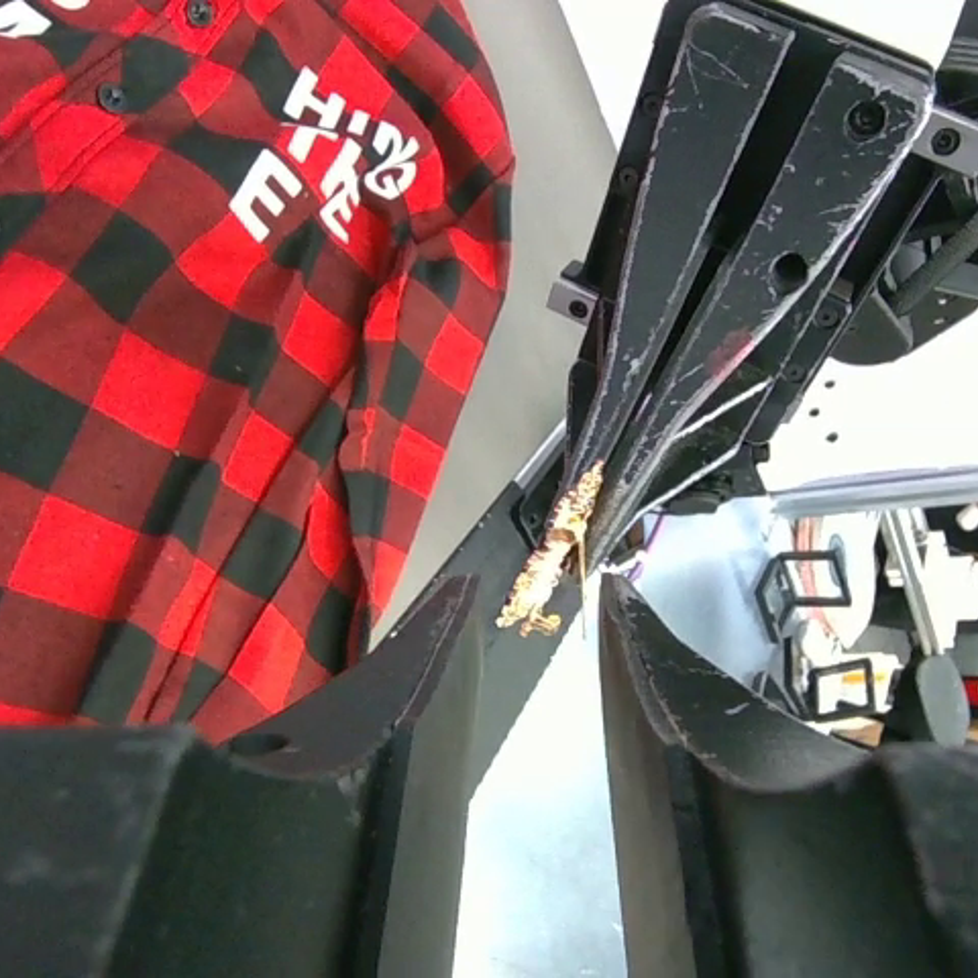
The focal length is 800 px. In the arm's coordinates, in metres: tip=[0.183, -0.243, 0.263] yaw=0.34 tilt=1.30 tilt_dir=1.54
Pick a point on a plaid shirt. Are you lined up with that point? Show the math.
Plaid shirt: pixel (188, 239)
Spot straight below the gripper: (27, 643)
Offset right in the picture ≈ 0.032 m
Offset up in the picture ≈ 0.178 m
Picture right, in the arm's axes = (cos(yaw), sin(yaw)) = (cos(0.34), sin(0.34)) = (0.943, 0.333)
Picture up, in the arm's axes = (-sin(yaw), cos(yaw)) = (-0.333, 0.943)
Move = offset right × picture right + offset up × picture up = 0.032 × (0.943, 0.333) + 0.178 × (-0.333, 0.943) = (-0.029, 0.179) m
Goal = tip + move = (0.183, -0.243) + (-0.029, 0.179) = (0.154, -0.064) m
Distance to move = √((-0.029)² + 0.179²) = 0.181 m
Lined up (within 0.02 m)? 0.181 ≥ 0.02, so no
